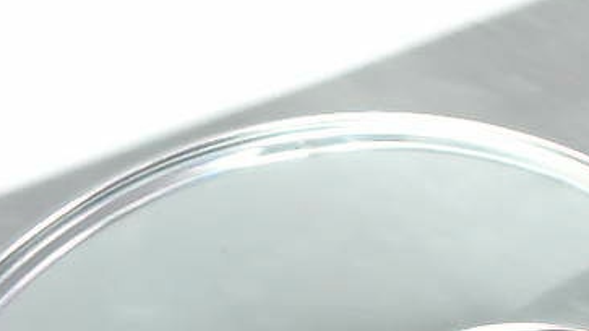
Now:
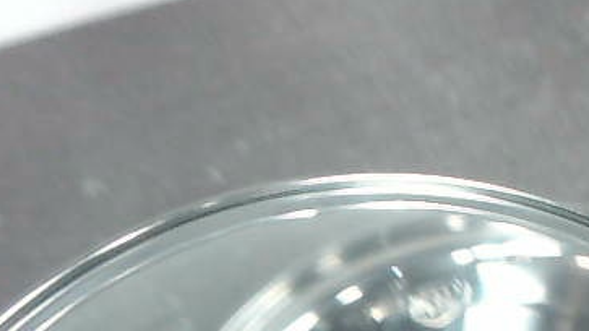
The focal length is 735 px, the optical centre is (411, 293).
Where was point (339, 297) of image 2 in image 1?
out of view
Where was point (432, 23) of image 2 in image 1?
hidden
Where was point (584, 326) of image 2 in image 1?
out of view
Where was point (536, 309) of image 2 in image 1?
out of view
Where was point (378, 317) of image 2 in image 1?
out of view
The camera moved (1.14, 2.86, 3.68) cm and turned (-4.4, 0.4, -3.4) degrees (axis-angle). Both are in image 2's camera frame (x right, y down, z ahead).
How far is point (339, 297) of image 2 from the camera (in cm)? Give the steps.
Same point in image 1: out of view, so can't triangulate
Depth ≈ 18.8 cm
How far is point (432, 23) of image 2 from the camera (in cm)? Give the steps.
Same point in image 1: hidden, so can't triangulate
Depth ≈ 60.1 cm
